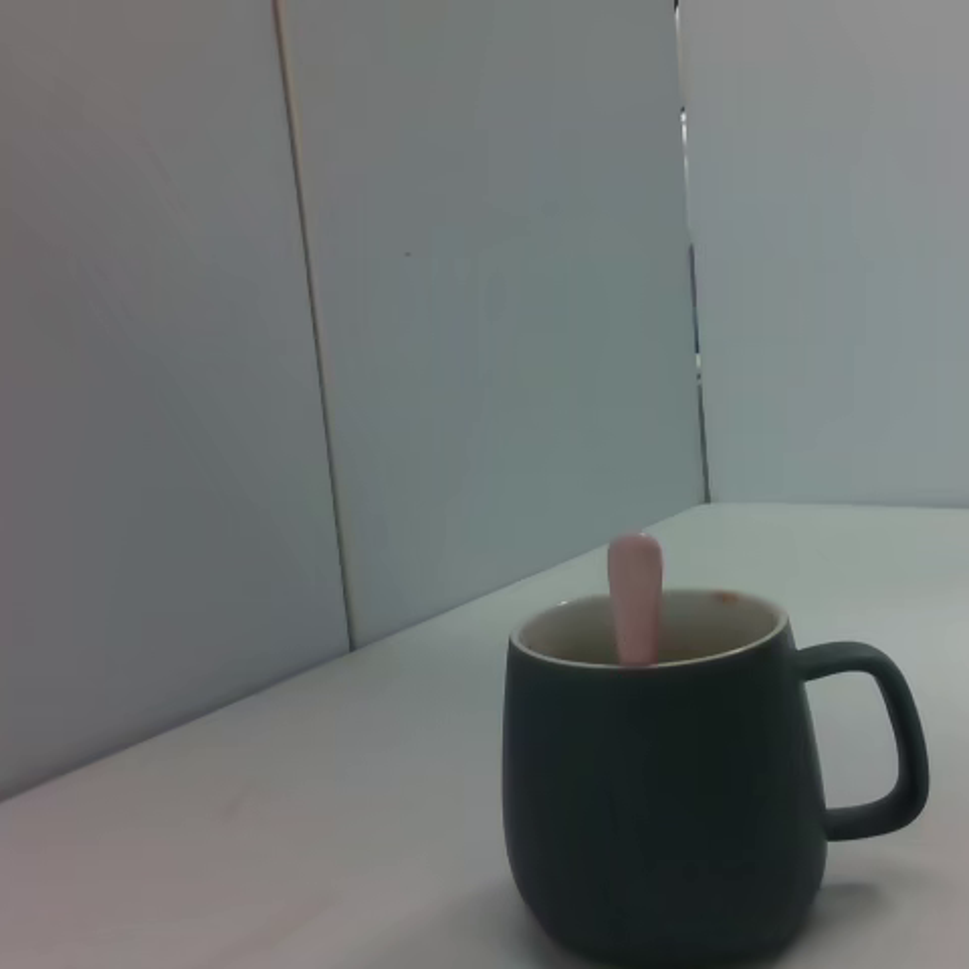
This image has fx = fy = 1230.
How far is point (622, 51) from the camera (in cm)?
81.8
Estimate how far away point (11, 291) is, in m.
0.483
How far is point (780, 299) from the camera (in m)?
0.894
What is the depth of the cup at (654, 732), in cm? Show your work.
Real span ≈ 11.1 cm
Endpoints: (537, 613), (817, 897)
Span in the image = √((817 − 537)² + (897 − 613)²) = 399 px
Distance = focal length × real span ÷ span in the image = 1230 × 11.1 ÷ 399 = 34.2 cm
